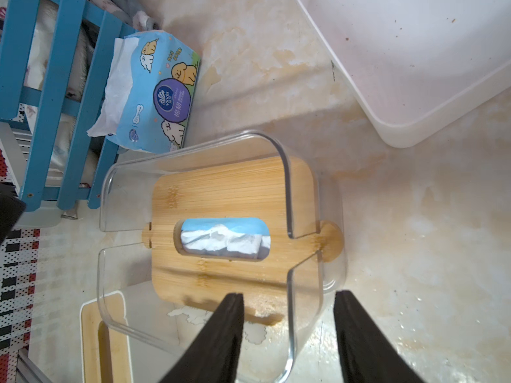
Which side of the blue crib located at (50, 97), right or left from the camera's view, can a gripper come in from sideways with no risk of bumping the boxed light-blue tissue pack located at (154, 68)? Left
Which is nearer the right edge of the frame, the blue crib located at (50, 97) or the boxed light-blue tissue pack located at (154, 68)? The boxed light-blue tissue pack
